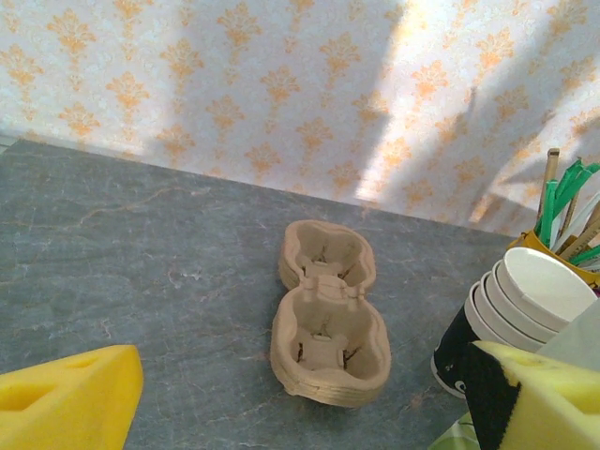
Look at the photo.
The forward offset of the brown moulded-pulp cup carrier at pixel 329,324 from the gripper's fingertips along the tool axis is 8.9 inches.
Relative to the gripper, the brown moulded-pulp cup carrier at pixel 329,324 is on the right.
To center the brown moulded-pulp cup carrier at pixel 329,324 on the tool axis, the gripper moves 1.2 inches to the right and 7.2 inches down.
